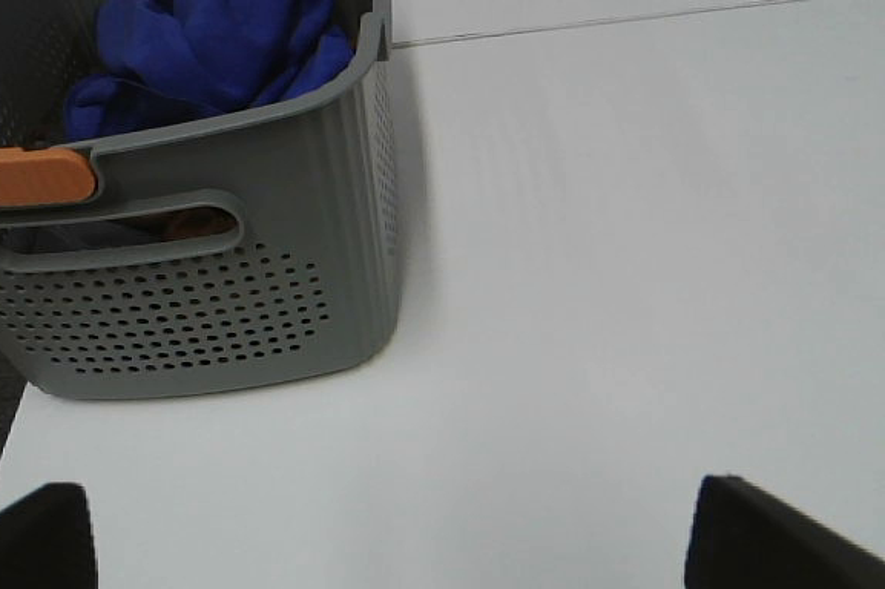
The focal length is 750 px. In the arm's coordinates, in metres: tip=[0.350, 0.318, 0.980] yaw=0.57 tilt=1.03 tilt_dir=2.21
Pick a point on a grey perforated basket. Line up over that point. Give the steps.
Grey perforated basket: at (210, 309)
Where the gripper would land: below the picture
Gap right in the picture ≈ -0.109 m
Gap up in the picture ≈ 0.201 m
Picture right, in the arm's axes = (cos(yaw), sin(yaw)) = (cos(0.57), sin(0.57)) = (0.842, 0.540)
Picture up, in the arm's axes = (-sin(yaw), cos(yaw)) = (-0.540, 0.842)
Move = gap right * picture right + gap up * picture up = -0.109 * (0.842, 0.540) + 0.201 * (-0.540, 0.842) = (-0.200, 0.110) m
Target = tip + move = (0.350, 0.318) + (-0.200, 0.110) = (0.150, 0.428) m
Distance to move = sqrt((-0.200)^2 + 0.110^2) = 0.228 m
Lined up to begin with (within 0.02 m)? 0.228 >= 0.02, so no
